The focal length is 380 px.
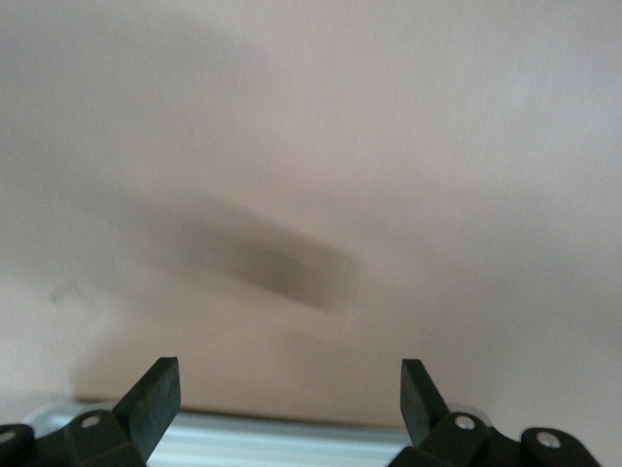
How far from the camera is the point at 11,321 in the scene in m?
0.214

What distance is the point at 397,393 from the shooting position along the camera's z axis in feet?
0.772

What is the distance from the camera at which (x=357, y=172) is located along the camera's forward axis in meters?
0.178

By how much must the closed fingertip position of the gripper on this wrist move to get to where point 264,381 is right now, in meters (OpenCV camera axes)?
(-0.020, 0.027, 0.068)

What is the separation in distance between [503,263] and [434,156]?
70mm

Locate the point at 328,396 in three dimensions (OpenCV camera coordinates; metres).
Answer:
(0.009, 0.100, 0.236)

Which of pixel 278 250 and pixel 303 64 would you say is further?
pixel 278 250

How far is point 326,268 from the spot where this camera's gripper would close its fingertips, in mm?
60

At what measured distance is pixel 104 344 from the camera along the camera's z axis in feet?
0.727

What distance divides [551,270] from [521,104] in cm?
9.0

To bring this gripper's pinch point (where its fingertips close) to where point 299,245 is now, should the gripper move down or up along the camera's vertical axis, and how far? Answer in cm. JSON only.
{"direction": "up", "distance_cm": 5.8}

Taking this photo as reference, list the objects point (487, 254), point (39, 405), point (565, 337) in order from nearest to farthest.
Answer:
point (487, 254) → point (565, 337) → point (39, 405)

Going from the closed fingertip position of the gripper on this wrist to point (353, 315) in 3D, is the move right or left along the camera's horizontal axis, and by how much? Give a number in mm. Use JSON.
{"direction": "right", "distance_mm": 32}

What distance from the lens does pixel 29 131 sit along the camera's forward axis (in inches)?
6.76

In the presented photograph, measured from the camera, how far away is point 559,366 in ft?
0.733

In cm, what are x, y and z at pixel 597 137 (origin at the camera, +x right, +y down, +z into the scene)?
(12.9, -4.5, 16.9)

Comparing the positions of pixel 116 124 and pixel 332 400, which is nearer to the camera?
pixel 116 124

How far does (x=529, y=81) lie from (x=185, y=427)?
263 millimetres

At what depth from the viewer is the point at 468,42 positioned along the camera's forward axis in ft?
0.507

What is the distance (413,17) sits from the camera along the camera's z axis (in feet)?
0.496

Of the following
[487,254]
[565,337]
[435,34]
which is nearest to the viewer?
[435,34]

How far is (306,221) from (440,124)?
0.251 ft

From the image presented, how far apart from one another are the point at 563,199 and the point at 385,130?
0.310 ft

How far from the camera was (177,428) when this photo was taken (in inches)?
9.09

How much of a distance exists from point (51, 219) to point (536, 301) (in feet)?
0.850

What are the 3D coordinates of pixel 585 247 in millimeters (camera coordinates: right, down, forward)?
(139, 5, 191)

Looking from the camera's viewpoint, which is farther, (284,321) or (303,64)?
(284,321)
